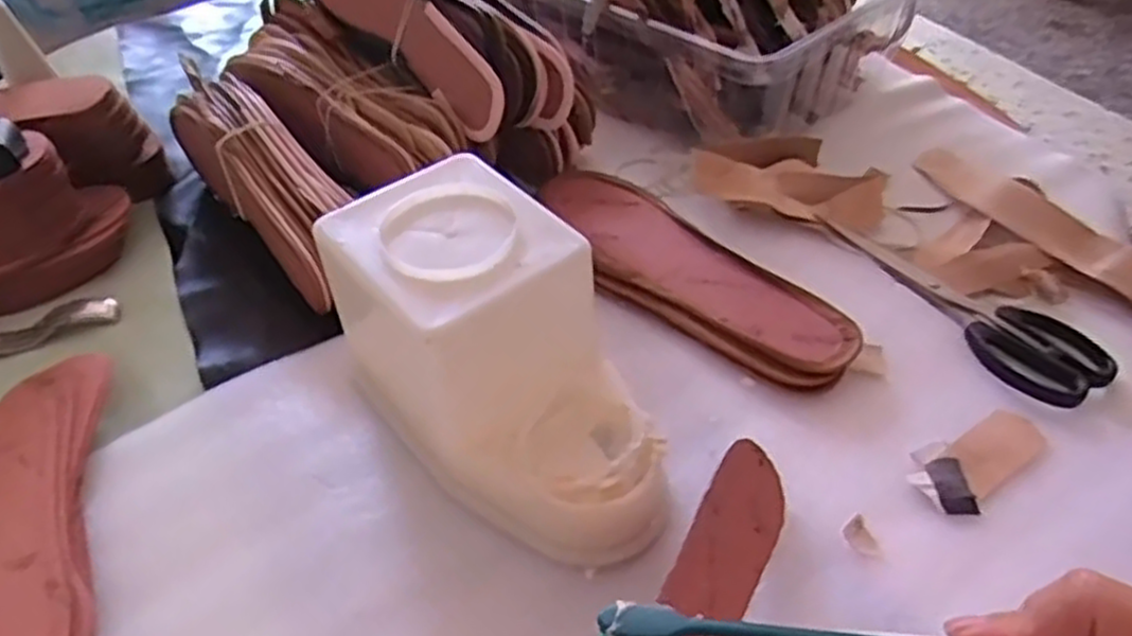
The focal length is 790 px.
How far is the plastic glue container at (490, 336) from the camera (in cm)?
39.2
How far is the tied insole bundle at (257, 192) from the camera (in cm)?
54.7
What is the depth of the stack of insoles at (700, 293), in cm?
50.6
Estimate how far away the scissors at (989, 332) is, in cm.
50.0
